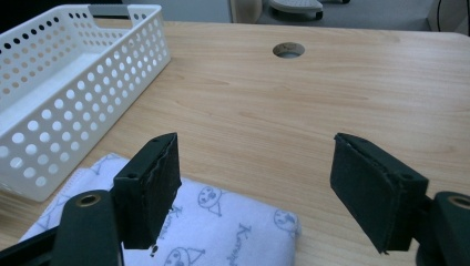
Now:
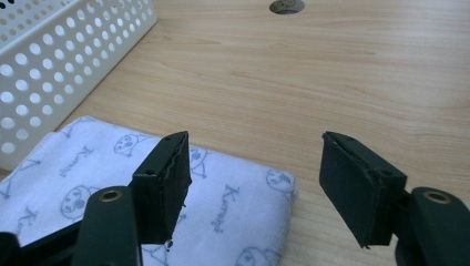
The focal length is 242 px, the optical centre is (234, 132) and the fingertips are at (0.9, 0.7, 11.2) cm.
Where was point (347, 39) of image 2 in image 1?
[343, 84]
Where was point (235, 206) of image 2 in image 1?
[248, 243]
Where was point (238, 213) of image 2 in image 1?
[250, 249]
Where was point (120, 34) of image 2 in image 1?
[139, 75]
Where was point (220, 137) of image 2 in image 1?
[230, 175]
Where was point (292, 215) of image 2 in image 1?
[296, 251]
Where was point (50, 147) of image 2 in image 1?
[83, 184]
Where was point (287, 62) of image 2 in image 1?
[290, 104]
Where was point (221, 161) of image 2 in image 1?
[234, 201]
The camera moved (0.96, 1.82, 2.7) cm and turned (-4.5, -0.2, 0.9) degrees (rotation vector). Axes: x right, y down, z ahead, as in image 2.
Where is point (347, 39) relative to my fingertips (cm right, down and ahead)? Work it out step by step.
Match in image 1: (343, 84)
Lens distortion: small
Corrected for the turn = (343, 84) rotated by (4.5, 0.2, -0.9) degrees = (345, 62)
Shift in y = 62 - 39 = 23 px
Pixels from centre = 62 - 132 = -70 px
Depth = (focal length · move down - pixels from centre · move ahead) / shift = (242 · 1.82 - (-70) · 2.7) / 23 = (440.44 - (-189)) / 23 = 629.44 / 23 = 27.4 cm
Right of the camera ≈ 12.9 cm
Down from the camera ≈ -10.6 cm
Offset = (right, down, depth) - fingertips = (12.9, -10.6, 27.4) - (0.9, 0.7, 11.2) = (12.0, -11.3, 16.2) cm
Between the fingers? no
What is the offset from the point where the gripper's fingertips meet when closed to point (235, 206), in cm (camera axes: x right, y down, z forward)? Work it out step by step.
Match in image 1: (248, 243)
Lens distortion: small
Corrected for the turn = (248, 243) rotated by (4.5, 0.2, -0.9) degrees = (250, 221)
Shift in x = 250 - 235 = 15 px
Pixels from centre = 250 - 234 = 16 px
Depth = (focal length · move right - pixels from centre · move ahead) / shift = (242 · 0.96 - 16 · 2.7) / 15 = (232.32 - 43.2) / 15 = 189.12 / 15 = 12.6 cm
Right of the camera = (x - centre x) · depth / focal length = (235 - 234) · 12.6 / 242 = 0.1 cm
Down from the camera = (y - centre y) · depth / focal length = (206 - 132) · 12.6 / 242 = 3.9 cm
Offset = (right, down, depth) - fingertips = (0.1, 3.9, 12.6) - (0.9, 0.7, 11.2) = (-0.8, 3.2, 1.4) cm
Between the fingers? no
